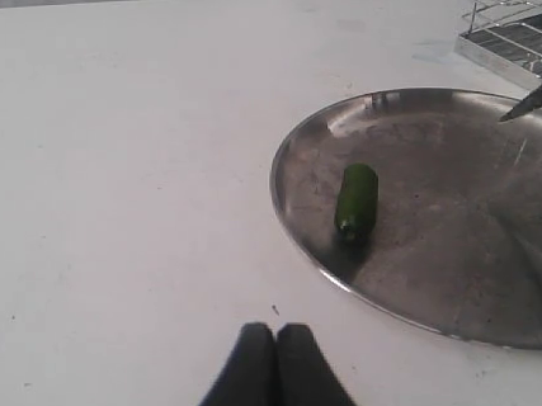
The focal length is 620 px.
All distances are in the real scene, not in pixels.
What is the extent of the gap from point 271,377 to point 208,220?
28.8 centimetres

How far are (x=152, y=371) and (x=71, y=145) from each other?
0.220 meters

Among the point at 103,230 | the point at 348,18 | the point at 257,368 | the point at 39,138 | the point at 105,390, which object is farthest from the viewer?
the point at 348,18

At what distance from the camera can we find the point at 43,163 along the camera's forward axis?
0.424 m

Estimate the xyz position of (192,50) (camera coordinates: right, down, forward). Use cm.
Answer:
(-7.6, -14.7, 60.2)

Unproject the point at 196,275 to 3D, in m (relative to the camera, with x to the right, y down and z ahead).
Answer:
(-0.040, 0.039, 0.337)

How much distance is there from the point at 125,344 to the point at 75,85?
0.985 ft

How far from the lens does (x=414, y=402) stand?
0.902 ft

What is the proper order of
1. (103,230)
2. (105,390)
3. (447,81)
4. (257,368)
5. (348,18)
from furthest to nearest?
1. (348,18)
2. (447,81)
3. (103,230)
4. (105,390)
5. (257,368)

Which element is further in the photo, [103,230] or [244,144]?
[244,144]

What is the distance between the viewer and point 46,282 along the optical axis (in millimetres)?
329

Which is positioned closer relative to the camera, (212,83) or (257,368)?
(257,368)

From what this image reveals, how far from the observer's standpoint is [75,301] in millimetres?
318

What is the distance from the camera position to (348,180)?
38.2 cm

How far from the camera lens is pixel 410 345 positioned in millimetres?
302

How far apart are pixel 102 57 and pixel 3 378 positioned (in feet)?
1.212

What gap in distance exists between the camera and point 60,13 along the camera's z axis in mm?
673

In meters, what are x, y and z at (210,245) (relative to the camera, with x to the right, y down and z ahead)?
(-0.035, 0.024, 0.358)

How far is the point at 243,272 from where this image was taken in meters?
0.341

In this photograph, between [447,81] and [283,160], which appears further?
[447,81]

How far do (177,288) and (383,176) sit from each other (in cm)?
16.9

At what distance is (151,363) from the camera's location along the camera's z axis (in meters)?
0.287

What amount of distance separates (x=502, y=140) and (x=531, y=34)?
0.779 ft
